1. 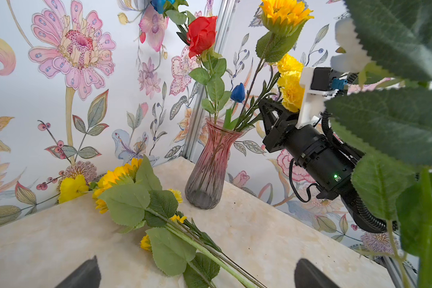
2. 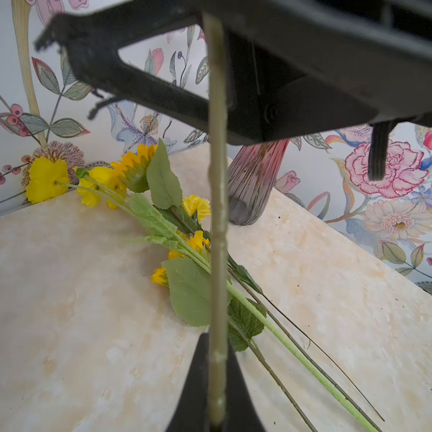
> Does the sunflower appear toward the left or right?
left
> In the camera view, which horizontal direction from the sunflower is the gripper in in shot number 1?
left
